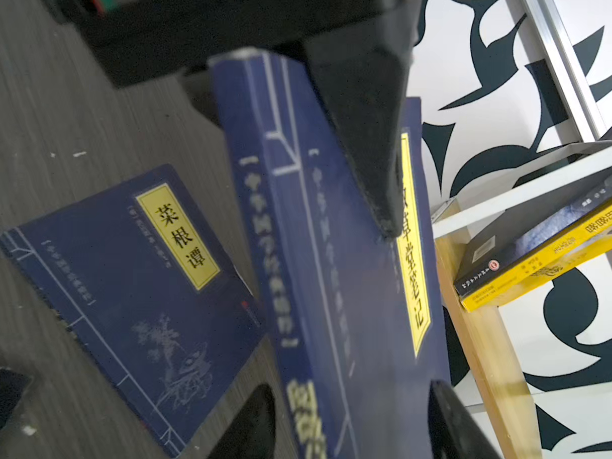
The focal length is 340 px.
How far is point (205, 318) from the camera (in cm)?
30.1
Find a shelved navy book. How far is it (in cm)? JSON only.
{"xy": [125, 262], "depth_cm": 26.0}
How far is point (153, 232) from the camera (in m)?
0.286
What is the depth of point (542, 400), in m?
0.552
